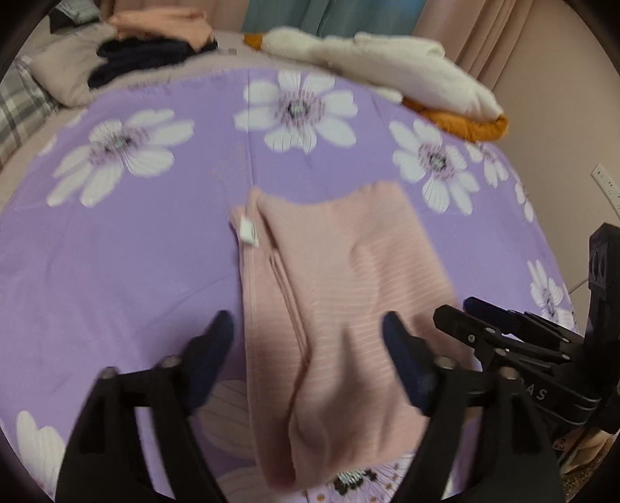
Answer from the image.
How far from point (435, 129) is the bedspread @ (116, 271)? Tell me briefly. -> Straight line: 26.1 in.
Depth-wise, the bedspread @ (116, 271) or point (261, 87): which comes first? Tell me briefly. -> Should be the bedspread @ (116, 271).
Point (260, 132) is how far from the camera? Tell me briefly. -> Point (260, 132) sits about 13.5 in away.
